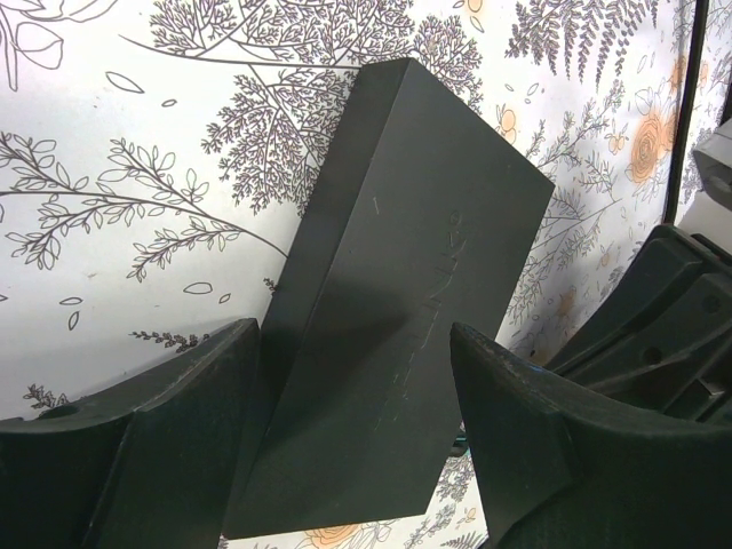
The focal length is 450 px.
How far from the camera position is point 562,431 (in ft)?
0.227

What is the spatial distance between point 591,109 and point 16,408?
0.283 metres

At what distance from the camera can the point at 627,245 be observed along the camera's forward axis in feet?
1.036

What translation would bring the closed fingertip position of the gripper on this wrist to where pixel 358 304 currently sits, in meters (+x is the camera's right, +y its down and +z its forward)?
(0.002, -0.010, -0.006)

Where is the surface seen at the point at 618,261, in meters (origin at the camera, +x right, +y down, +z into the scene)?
(0.184, -0.012, 0.313)

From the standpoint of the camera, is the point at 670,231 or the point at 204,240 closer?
the point at 204,240

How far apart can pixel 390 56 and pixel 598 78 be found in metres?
0.147

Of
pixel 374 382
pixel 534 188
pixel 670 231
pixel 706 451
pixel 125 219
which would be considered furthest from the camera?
pixel 670 231

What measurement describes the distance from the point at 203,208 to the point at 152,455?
0.254 feet

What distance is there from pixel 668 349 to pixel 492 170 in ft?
0.393

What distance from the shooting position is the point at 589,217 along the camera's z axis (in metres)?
0.272

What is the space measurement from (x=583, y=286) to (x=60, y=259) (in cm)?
28.6

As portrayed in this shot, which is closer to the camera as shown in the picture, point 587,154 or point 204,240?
point 204,240

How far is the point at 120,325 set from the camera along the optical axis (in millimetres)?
127

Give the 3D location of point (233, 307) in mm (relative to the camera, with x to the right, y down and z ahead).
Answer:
(-40, 9, 147)

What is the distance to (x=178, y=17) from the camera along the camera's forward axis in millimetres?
116

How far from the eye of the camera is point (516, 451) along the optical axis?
0.291 feet

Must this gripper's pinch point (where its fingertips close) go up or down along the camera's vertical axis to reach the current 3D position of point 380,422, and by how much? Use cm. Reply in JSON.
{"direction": "down", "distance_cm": 3.5}

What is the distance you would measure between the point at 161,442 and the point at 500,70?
0.191m

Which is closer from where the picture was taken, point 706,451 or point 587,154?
point 706,451

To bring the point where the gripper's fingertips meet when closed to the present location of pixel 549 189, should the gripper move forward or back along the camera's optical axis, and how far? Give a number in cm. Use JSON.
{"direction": "forward", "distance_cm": 4.2}

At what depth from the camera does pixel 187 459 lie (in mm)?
90

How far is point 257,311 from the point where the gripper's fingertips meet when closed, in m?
0.033

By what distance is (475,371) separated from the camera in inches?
4.68

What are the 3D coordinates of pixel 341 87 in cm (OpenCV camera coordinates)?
(-0.5, -6.4, 14.9)

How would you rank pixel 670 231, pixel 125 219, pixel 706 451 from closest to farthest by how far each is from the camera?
pixel 706 451
pixel 125 219
pixel 670 231

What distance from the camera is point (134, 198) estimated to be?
12.1 centimetres
